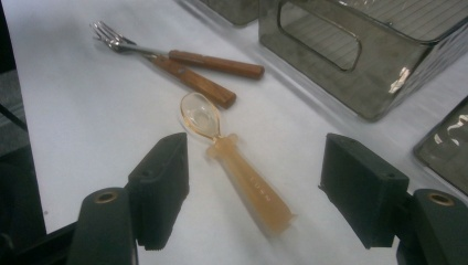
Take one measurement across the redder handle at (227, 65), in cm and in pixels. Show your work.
Actual size ≈ 9.9 cm
Opposite edges: (169, 54), (263, 73)
Apparent size = √((263 − 169)² + (73 − 54)²) = 96 px
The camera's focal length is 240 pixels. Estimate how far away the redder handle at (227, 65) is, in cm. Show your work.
Distance from the camera = focal length × actual size ÷ apparent size = 240 × 9.9 ÷ 96 = 24.8 cm
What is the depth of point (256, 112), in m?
0.211
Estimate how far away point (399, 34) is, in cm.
13.9
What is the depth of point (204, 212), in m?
0.165
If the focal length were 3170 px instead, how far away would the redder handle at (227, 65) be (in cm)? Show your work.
Distance from the camera = focal length × actual size ÷ apparent size = 3170 × 9.9 ÷ 96 = 326.9 cm
